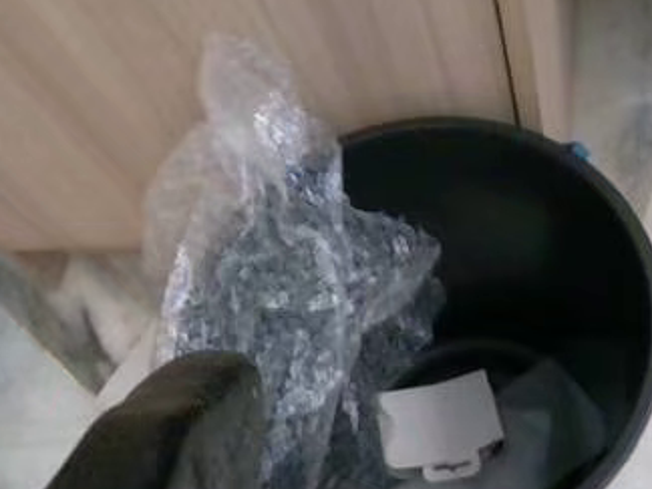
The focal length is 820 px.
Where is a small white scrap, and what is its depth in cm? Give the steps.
Position in the image: (439, 421)
Endpoints: (430, 385), (451, 479)
Size in the image = √((451 - 430)² + (479 - 385)²) = 96 px
Actual size ≈ 7.6 cm
Depth = focal length × actual size / size in the image = 820 × 7.6 / 96 = 64.9 cm
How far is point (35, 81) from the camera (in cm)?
60.0
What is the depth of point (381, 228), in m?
0.543
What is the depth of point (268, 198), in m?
0.478
